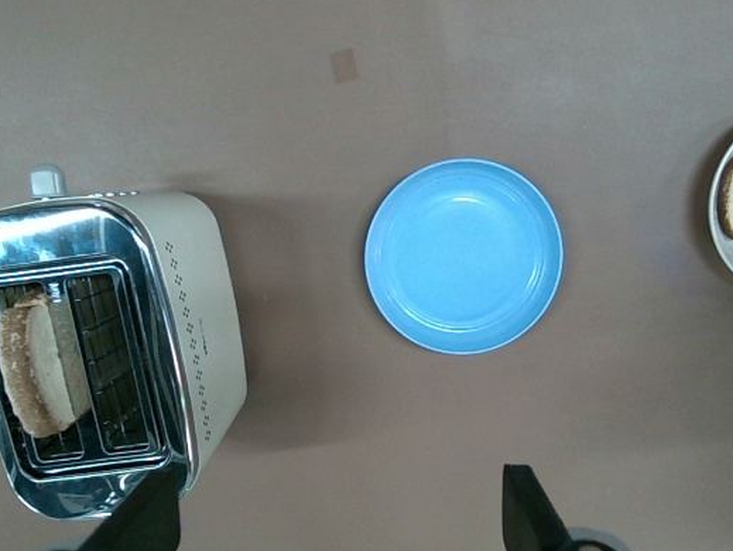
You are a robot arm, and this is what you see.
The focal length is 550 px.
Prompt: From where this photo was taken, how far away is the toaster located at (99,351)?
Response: approx. 441 mm

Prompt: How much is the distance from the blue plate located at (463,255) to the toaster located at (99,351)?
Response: approx. 347 mm

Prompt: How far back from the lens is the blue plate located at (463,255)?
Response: approx. 563 mm

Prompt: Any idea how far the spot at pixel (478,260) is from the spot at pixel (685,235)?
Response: approx. 221 mm

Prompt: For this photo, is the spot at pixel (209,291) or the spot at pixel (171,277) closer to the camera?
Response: the spot at pixel (171,277)

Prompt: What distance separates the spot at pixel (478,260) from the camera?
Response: approx. 564 mm

